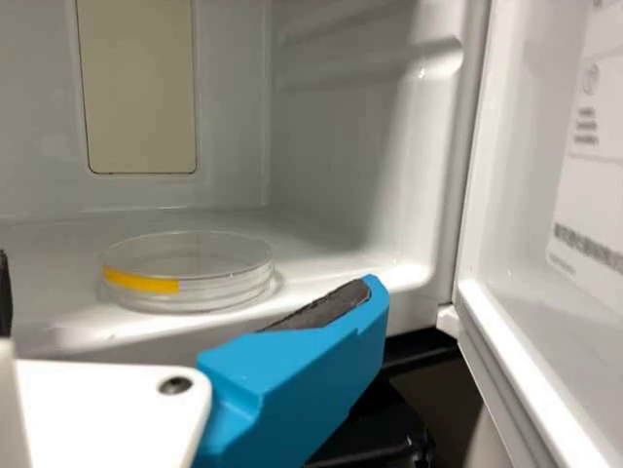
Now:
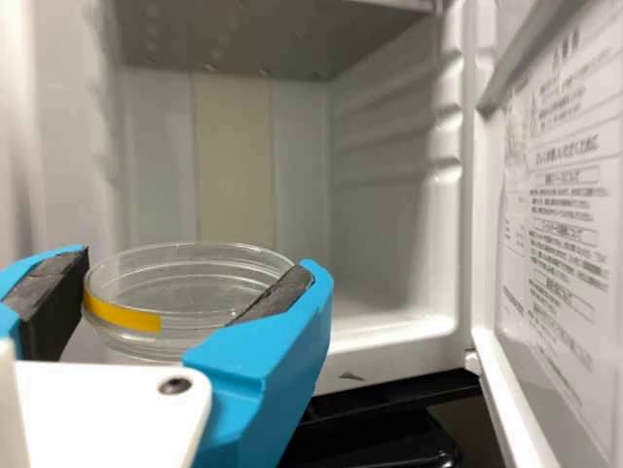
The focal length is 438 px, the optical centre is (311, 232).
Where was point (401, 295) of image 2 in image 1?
[360, 235]
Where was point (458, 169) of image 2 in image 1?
[459, 55]
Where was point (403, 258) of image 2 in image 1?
[365, 185]
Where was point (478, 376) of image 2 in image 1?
[456, 339]
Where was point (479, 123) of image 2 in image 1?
out of view
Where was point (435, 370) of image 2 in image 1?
[402, 333]
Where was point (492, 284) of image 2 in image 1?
[489, 221]
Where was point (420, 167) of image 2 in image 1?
[400, 55]
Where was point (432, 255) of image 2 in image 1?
[407, 181]
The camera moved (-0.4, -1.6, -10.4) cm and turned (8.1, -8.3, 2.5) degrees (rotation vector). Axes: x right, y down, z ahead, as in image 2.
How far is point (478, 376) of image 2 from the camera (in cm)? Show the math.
Same point in image 1: (456, 339)
Lens distortion: small
With the camera's turn undone = (456, 339) rotated by (-8.1, 8.3, -2.5) degrees = (546, 408)
Shift in x = 546 - 478 = 68 px
Pixels from centre = 546 - 311 = 235 px
Depth = (focal length * move right - pixels from centre * move ahead) / shift = (438 * (-0.4) - 235 * (-10.4)) / 68 = (-175.2 - (-2444)) / 68 = 2268.8 / 68 = 33.4 cm
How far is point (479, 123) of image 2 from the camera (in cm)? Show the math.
Same point in image 1: out of view, so can't triangulate
Estimated depth: about 32.1 cm
